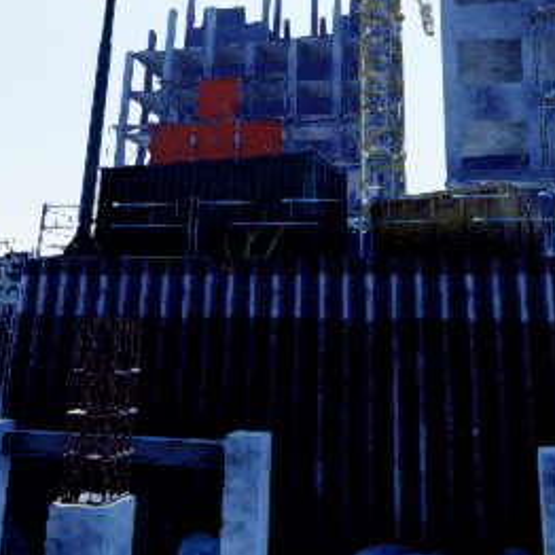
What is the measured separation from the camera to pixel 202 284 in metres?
15.3

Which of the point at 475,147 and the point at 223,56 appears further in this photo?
the point at 223,56

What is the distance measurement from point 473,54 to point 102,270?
2405 cm

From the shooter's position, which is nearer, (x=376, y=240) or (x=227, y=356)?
(x=227, y=356)

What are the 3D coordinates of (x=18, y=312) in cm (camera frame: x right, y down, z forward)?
(-586, 59, 1635)

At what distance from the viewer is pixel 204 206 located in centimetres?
1682

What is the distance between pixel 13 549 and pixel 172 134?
46.1m

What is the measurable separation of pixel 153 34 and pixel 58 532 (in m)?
65.4

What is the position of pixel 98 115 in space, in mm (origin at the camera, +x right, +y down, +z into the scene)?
(-4548, -4230, 17107)

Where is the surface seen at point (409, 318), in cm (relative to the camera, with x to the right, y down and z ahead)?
(270, 70, 1401)

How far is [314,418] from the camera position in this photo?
14.3 meters

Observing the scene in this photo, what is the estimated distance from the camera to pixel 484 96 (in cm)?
2916

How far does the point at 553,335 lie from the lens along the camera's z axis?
13.1 meters

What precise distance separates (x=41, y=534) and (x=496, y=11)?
87.4ft

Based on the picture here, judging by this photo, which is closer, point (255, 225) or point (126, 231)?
point (255, 225)

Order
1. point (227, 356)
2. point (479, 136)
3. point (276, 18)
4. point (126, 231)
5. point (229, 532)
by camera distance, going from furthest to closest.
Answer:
point (276, 18), point (479, 136), point (126, 231), point (227, 356), point (229, 532)

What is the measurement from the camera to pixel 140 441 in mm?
12909

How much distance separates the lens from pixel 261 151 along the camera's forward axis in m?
55.4

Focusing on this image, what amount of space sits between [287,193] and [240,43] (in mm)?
52048

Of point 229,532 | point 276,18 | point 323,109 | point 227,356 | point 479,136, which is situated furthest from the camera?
point 276,18

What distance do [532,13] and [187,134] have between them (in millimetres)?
35234

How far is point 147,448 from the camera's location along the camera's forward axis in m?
12.9

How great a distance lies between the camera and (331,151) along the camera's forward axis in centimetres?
6006
